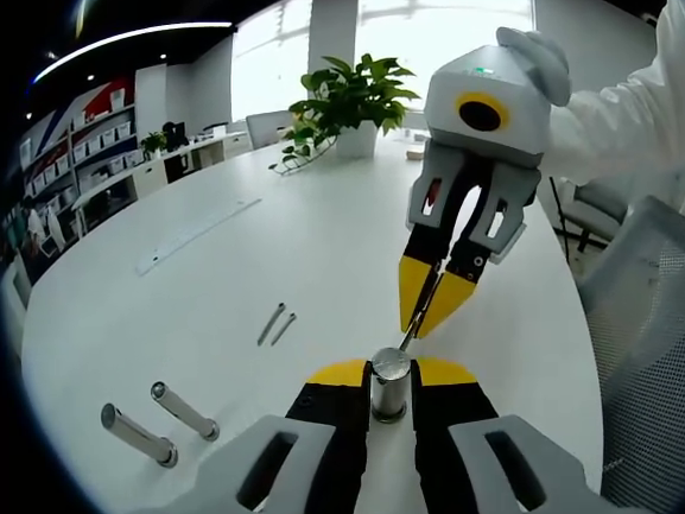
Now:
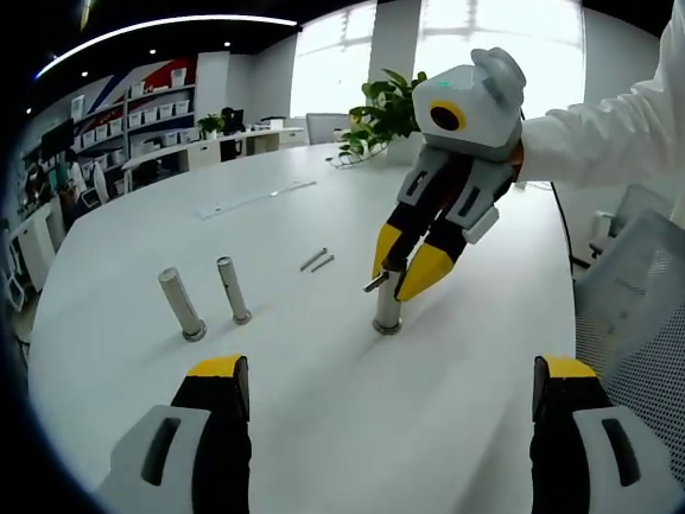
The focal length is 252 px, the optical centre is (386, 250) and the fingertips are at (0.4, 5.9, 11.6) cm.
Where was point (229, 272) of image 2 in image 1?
[173, 401]
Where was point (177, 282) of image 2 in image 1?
[120, 419]
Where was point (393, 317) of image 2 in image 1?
[395, 401]
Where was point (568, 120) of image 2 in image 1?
[579, 112]
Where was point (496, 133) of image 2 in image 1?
[539, 134]
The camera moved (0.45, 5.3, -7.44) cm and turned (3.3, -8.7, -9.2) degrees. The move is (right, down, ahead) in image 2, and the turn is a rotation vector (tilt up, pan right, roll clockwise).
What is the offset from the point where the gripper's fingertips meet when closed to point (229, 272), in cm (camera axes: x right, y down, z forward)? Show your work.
In image 1: (173, 401)
Lens distortion: too large to triangulate
Depth ~ 17.0 cm
Right of the camera ~ -12.4 cm
Down from the camera ~ 1.7 cm
From the fingertips = (right, down, depth) - fingertips = (-12.4, 1.7, 17.0) - (0.4, 5.9, 11.6) = (-12.8, -4.2, 5.4) cm
Between the fingers? no
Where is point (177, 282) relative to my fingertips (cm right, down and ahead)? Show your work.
In image 1: (120, 419)
Lens distortion: too large to triangulate
Depth ~ 14.6 cm
Right of the camera ~ -16.4 cm
Down from the camera ~ 2.5 cm
From the fingertips = (right, down, depth) - fingertips = (-16.4, 2.5, 14.6) - (0.4, 5.9, 11.6) = (-16.8, -3.4, 3.0) cm
Between the fingers? no
